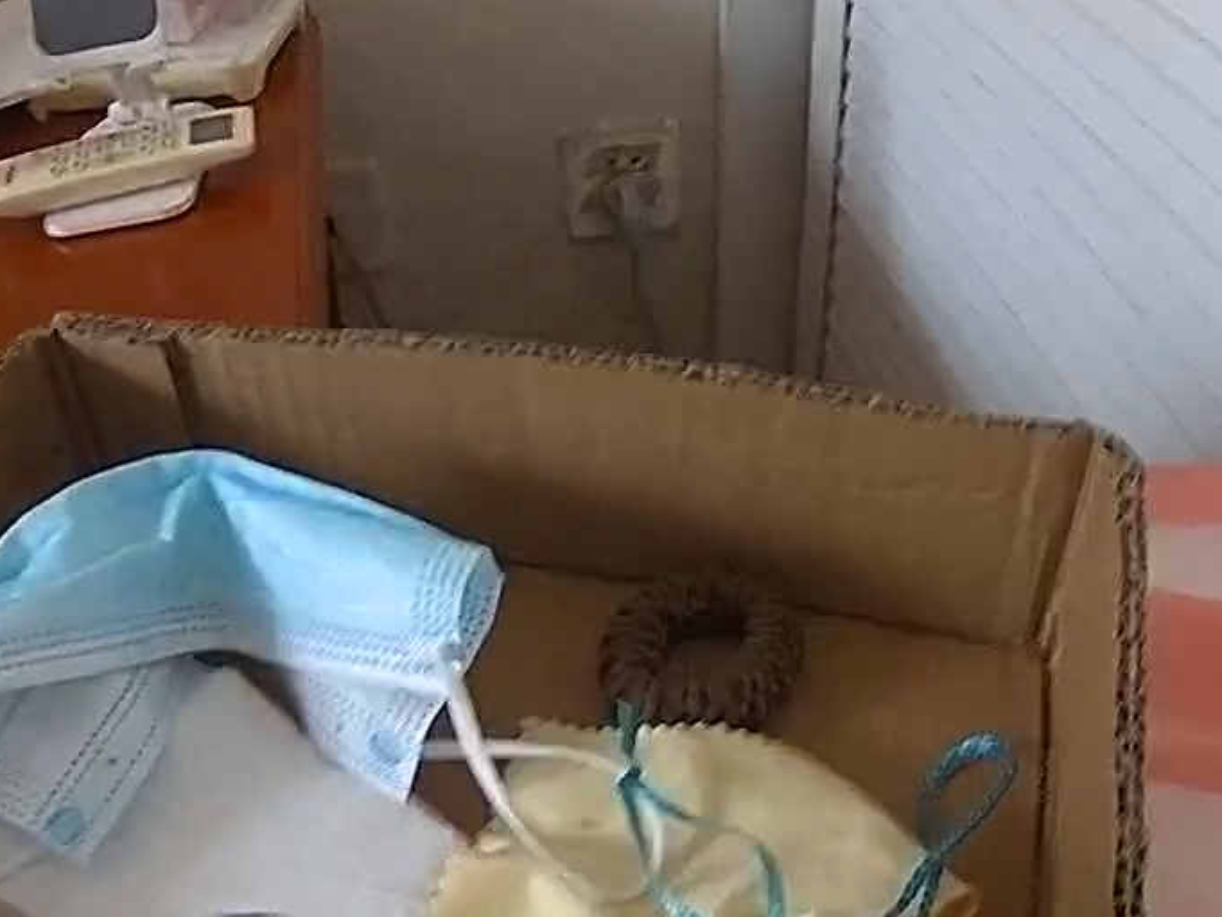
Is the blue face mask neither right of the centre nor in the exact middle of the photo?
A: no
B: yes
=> B
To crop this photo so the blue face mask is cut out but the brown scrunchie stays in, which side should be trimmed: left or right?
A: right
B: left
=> B
